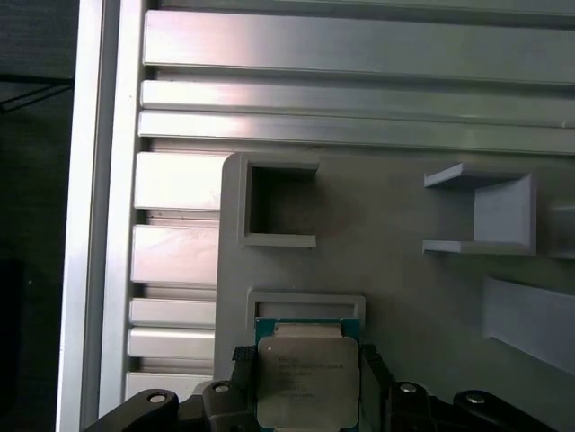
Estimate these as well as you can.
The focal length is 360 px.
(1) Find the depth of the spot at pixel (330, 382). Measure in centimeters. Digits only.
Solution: 14.8
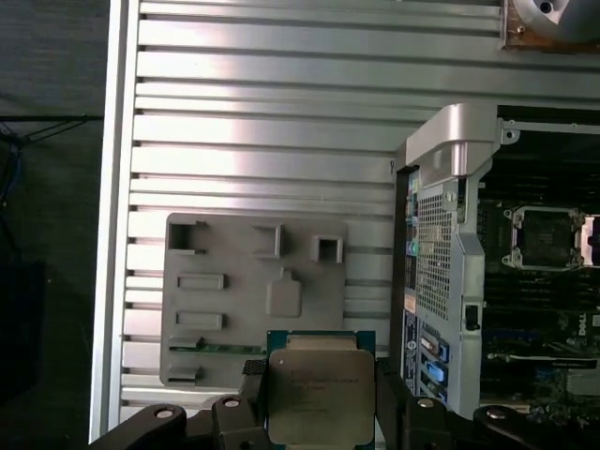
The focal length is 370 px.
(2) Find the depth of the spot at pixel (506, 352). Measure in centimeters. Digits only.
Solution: 38.6
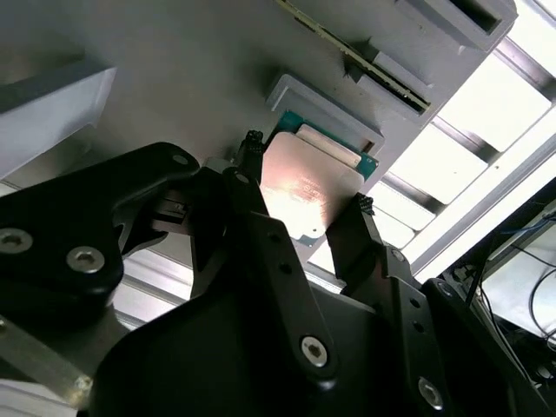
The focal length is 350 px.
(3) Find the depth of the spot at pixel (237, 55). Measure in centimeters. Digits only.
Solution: 15.6
